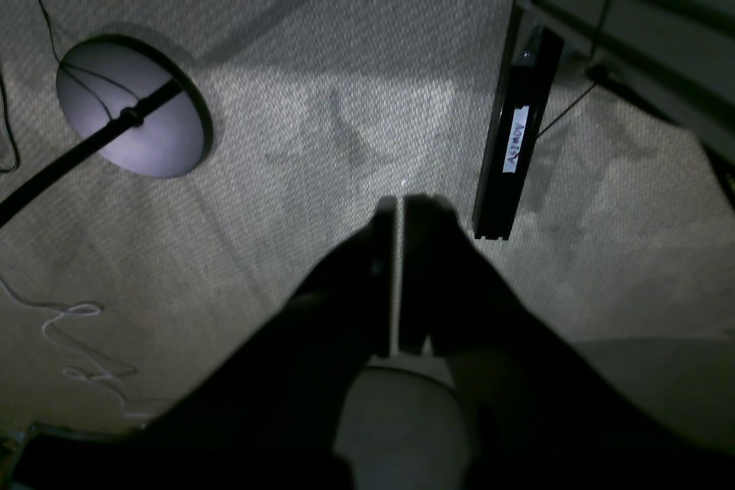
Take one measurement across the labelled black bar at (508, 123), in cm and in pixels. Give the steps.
Actual span ≈ 6.7 cm
Edge pixels: (491, 120), (538, 130)
Apparent span = √((538 - 491)² + (130 - 120)²) = 48 px
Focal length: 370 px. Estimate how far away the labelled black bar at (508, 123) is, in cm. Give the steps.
Depth = focal length · actual span / apparent span = 370 · 6.7 / 48 = 51.6 cm
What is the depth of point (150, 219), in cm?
69.1
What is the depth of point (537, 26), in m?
0.432
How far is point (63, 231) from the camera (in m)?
0.716
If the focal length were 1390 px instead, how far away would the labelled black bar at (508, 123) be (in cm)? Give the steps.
Depth = focal length · actual span / apparent span = 1390 · 6.7 / 48 = 194.0 cm
